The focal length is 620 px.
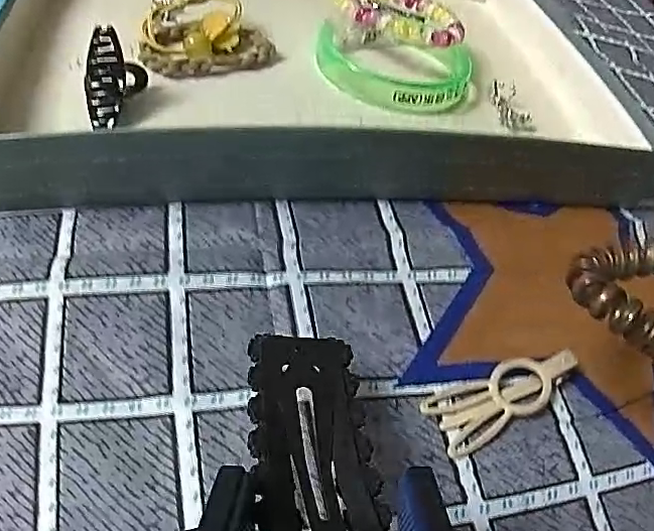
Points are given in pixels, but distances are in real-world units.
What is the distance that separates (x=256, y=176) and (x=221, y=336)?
62mm

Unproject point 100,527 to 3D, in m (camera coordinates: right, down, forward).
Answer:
(-0.059, 0.066, 0.142)

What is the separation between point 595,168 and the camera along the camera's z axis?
240 millimetres

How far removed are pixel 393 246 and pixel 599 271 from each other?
8.5 cm

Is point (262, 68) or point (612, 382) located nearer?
point (612, 382)

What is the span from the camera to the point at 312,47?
30.4 centimetres

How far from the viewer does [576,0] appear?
1.499 feet

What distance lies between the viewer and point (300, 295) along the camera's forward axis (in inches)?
7.90

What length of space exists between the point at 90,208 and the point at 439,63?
0.639 feet

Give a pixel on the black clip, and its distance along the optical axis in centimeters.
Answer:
(315, 474), 13.0 centimeters

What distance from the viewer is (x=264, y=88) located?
0.894 feet

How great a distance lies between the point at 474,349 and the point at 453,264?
36 millimetres

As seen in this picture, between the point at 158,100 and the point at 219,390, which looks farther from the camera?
the point at 158,100

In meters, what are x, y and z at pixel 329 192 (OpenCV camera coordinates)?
(0.001, -0.027, 0.229)

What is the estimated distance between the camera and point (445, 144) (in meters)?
0.219

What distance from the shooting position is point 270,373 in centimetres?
15.2

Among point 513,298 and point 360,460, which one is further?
point 513,298

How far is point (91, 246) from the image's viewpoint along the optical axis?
202 millimetres
